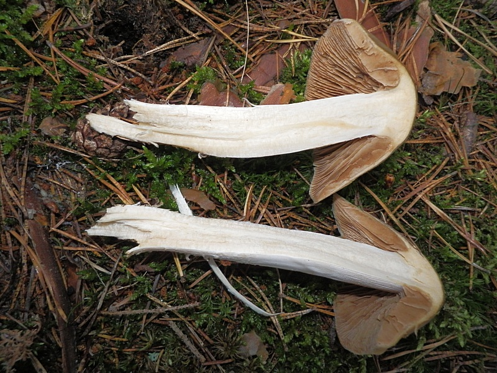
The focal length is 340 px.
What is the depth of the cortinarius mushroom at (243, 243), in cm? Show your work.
Endpoints: (114, 206), (409, 335)
Real size: about 20.3 cm
Apparent size = sqrt((409 - 114)^2 + (335 - 206)^2) = 322 px
Distance = focal length * real size / apparent size = 340 * 20.3 / 322 = 21.4 cm
